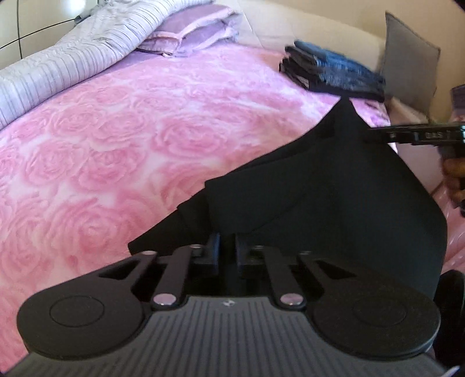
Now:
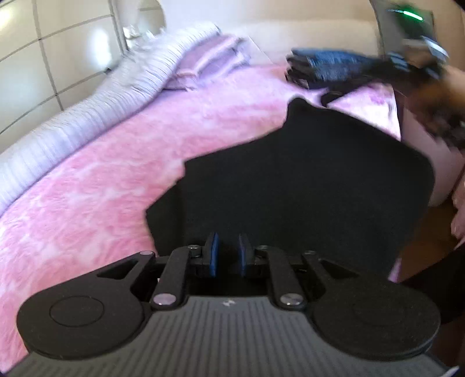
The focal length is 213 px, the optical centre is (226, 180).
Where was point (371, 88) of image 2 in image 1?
[368, 106]
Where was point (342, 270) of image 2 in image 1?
on the gripper
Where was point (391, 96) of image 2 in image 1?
[387, 120]
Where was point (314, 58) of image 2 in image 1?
[322, 59]
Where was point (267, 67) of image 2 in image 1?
[255, 50]
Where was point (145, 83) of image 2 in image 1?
[120, 39]
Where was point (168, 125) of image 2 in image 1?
[142, 97]
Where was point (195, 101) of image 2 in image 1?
[175, 71]
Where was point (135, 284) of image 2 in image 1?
on the gripper
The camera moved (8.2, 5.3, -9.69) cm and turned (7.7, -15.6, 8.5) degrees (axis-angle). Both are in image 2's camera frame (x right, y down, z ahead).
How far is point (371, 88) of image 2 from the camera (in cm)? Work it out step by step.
In image 1: (368, 106)
Lens distortion: too large to triangulate
Depth ≈ 54.1 cm
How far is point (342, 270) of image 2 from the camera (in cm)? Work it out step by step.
In image 1: it moves with the camera, so can't triangulate
Depth ≈ 7.1 cm
